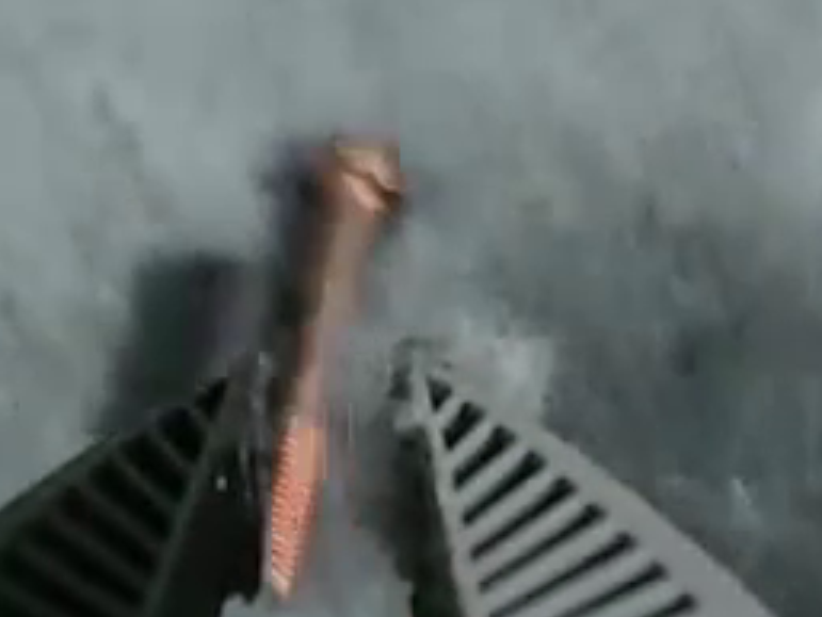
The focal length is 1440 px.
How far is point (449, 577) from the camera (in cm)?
9.9
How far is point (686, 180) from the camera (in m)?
0.25
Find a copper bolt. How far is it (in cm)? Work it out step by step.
Position in the image: (359, 187)
Edges: (299, 570), (364, 143)
Span in the image = √((364 - 299)² + (570 - 143)²) = 432 px
Real span ≈ 6.8 cm
Depth = focal length · real span / span in the image = 1440 · 6.8 / 432 = 22.7 cm
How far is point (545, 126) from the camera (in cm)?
25.3
